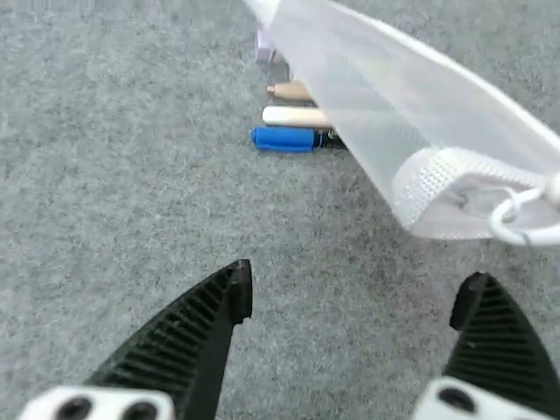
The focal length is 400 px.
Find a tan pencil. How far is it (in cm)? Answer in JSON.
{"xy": [294, 91], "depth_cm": 27.6}
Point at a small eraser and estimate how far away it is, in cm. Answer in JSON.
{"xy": [265, 50], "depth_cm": 28.0}
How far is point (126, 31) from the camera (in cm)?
26.3
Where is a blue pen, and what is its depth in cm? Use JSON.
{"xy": [275, 139], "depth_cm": 25.9}
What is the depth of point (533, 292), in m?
0.277
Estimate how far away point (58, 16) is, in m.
0.256
